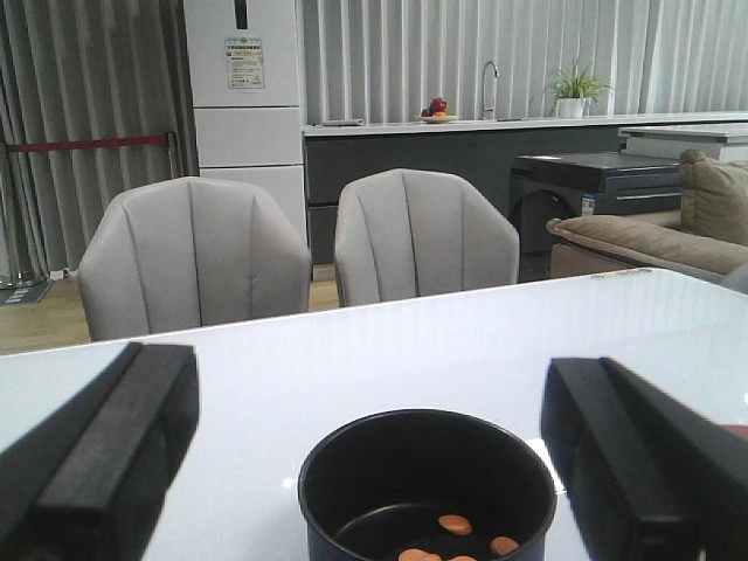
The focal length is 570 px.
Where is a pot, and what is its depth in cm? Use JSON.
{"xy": [380, 479], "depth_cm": 46.1}
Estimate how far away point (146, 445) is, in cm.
8.4
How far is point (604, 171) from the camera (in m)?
2.05
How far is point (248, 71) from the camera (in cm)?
303.2
